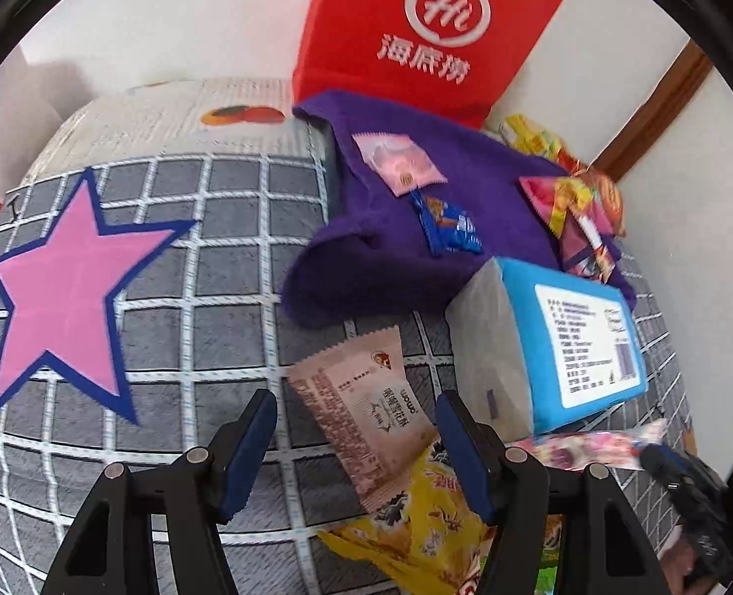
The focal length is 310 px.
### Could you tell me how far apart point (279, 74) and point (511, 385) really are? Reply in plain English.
The vector from point (279, 74) to point (511, 385) has a length of 41.0 centimeters.

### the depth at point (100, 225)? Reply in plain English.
Along the camera's viewing axis, point (100, 225) is 13.7 centimeters out.

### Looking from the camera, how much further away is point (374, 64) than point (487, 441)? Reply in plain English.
The offset in depth of point (374, 64) relative to point (487, 441) is 15.3 centimeters.

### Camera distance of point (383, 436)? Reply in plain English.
Relative to the camera, point (383, 436) sits at a depth of 11.9 centimeters.

